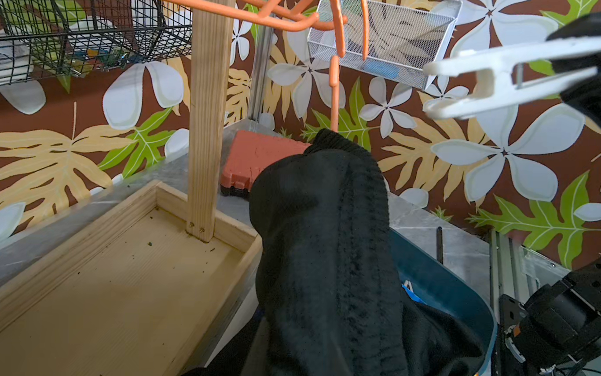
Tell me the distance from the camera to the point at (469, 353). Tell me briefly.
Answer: Around 35.3 centimetres.
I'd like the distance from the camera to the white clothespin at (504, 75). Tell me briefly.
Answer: Around 10.7 centimetres.
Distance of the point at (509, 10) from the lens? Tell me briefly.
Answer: 55.3 centimetres or so.
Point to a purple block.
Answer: This photo doesn't show any purple block.
